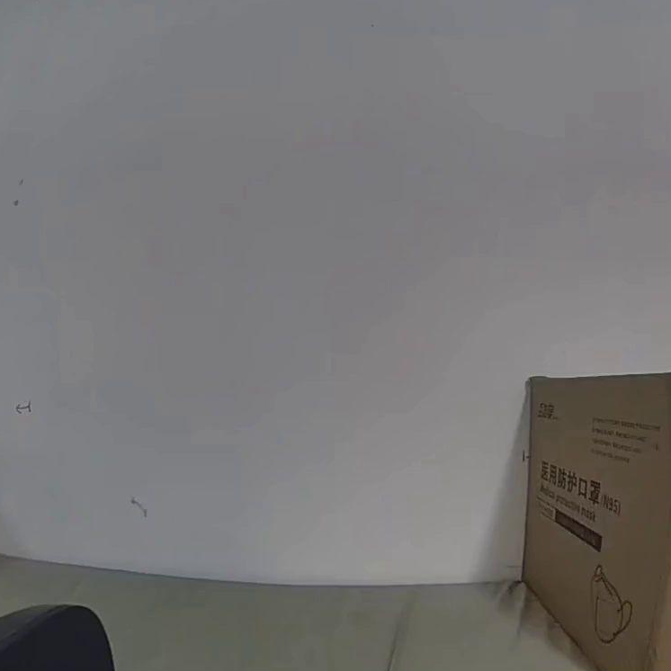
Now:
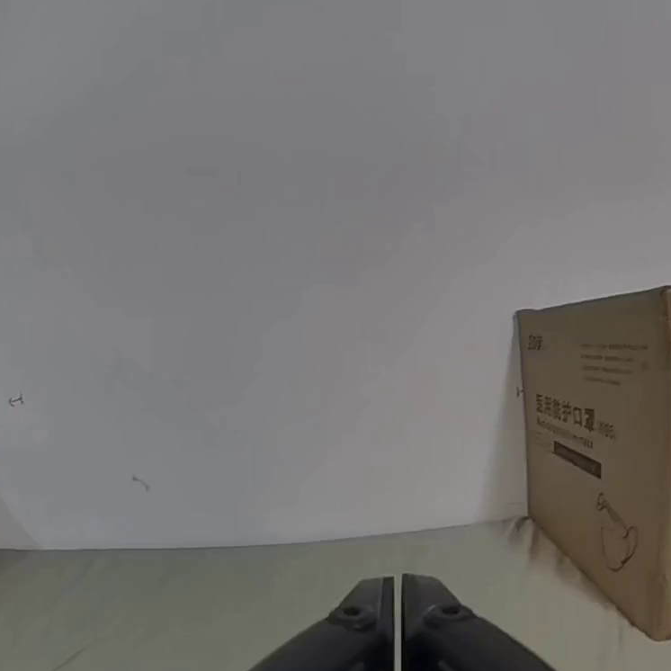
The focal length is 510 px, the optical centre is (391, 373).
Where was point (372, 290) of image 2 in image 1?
[390, 343]
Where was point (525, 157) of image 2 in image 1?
[552, 226]
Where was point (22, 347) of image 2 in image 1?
[35, 354]
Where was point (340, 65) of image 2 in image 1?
[381, 116]
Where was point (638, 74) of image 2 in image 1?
[668, 152]
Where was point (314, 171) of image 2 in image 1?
[345, 218]
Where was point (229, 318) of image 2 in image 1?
[246, 354]
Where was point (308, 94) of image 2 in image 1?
[347, 142]
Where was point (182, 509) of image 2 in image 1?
[176, 537]
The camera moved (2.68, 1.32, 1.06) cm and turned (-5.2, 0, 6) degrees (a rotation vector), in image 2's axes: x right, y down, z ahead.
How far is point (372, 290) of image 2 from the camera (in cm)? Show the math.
Same point in image 1: (390, 343)
Lens distortion: small
Without the rotation = (390, 343) rotated by (5.2, 0, -6) degrees = (384, 297)
Disparity in x = 384 − 372 = 12 px
Pixels from centre = 384 − 391 = -7 px
Depth = (focal length × move right − pixels from centre × move ahead) ÷ disparity = (510 × 2.68 − (-7) × 1.06) ÷ 12 = (1366.8 − (-7.42)) ÷ 12 = 1374.22 ÷ 12 = 114.5 cm
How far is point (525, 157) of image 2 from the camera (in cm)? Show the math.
Same point in image 1: (552, 226)
Lens distortion: too large to triangulate
Estimated depth ≈ 114.6 cm
